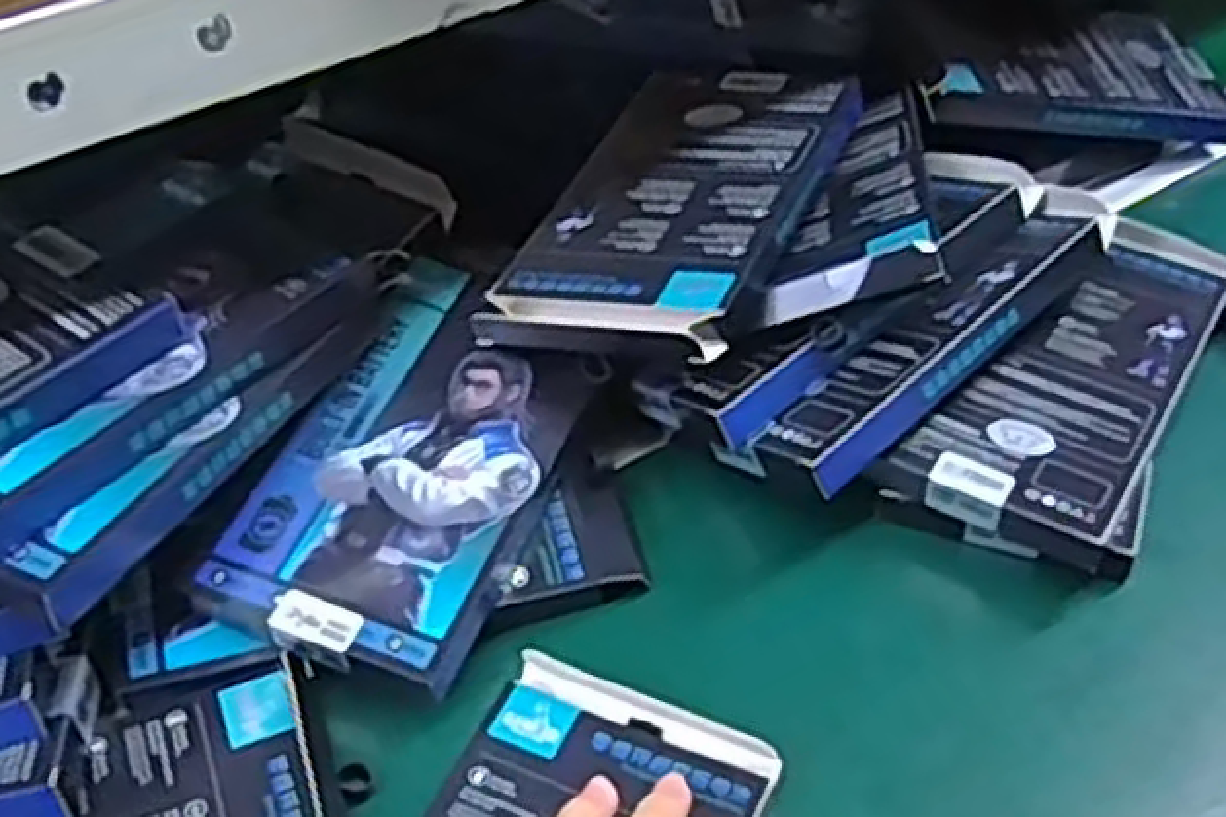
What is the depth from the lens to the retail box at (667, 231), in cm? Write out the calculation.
Opposite edges: (476, 335), (857, 85)
True size parallel to the image plane ≈ 18.0 cm
Apparent size = sqrt((857 - 476)^2 + (335 - 85)^2) = 456 px
Focal length ≈ 1330 px
Distance from the camera = focal length * true size / apparent size = 1330 * 18.0 / 456 = 52.5 cm
